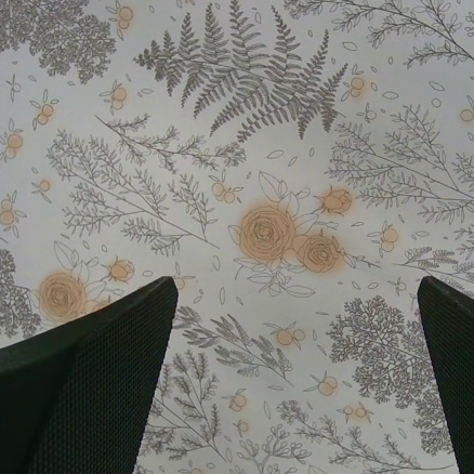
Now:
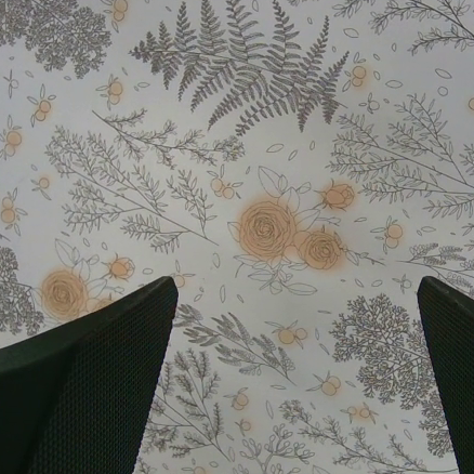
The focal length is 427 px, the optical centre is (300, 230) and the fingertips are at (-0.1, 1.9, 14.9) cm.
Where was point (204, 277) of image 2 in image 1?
[204, 279]
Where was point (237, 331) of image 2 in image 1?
[236, 333]
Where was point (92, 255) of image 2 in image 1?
[92, 258]
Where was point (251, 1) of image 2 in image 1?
[254, 13]
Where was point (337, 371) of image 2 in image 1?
[333, 372]
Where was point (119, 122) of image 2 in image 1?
[122, 127]
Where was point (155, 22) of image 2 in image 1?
[159, 31]
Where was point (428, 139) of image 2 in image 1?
[422, 147]
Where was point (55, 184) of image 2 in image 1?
[56, 187]
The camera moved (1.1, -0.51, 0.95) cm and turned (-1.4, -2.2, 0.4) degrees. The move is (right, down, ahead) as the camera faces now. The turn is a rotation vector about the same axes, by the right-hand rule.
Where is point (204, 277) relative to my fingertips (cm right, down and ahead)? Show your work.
Same point in image 1: (204, 279)
Lens distortion: small
With the camera's turn undone = (204, 279) rotated by (1.4, 2.2, -0.4) degrees = (222, 269)
Parallax in x = 222 - 204 = 18 px
Pixels from centre = 222 - 300 = -78 px
Depth = (focal length * move right - pixels from centre * move ahead) / parallax = (427 * 1.1 - (-78) * 0.95) / 18 = (469.7 - (-74.1)) / 18 = 543.8 / 18 = 30.2 cm
Right of the camera = (x - centre x) * depth / focal length = (204 - 300) * 30.2 / 427 = -6.8 cm
Down from the camera = (y - centre y) * depth / focal length = (277 - 230) * 30.2 / 427 = 3.3 cm
From the fingertips = (right, down, depth) - fingertips = (-6.8, 3.3, 30.2) - (-0.1, 1.9, 14.9) = (-6.7, 1.4, 15.3) cm
Between the fingers? no
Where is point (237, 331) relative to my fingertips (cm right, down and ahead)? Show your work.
Same point in image 1: (236, 333)
Lens distortion: small
With the camera's turn undone = (236, 333) rotated by (1.4, 2.2, -0.4) degrees = (254, 322)
Parallax in x = 254 - 237 = 17 px
Pixels from centre = 254 - 300 = -46 px
Depth = (focal length * move right - pixels from centre * move ahead) / parallax = (427 * 1.1 - (-46) * 0.95) / 17 = (469.7 - (-43.7)) / 17 = 513.4 / 17 = 30.2 cm
Right of the camera = (x - centre x) * depth / focal length = (237 - 300) * 30.2 / 427 = -4.5 cm
Down from the camera = (y - centre y) * depth / focal length = (331 - 230) * 30.2 / 427 = 7.1 cm
From the fingertips = (right, down, depth) - fingertips = (-4.5, 7.1, 30.2) - (-0.1, 1.9, 14.9) = (-4.4, 5.2, 15.3) cm
Between the fingers? no
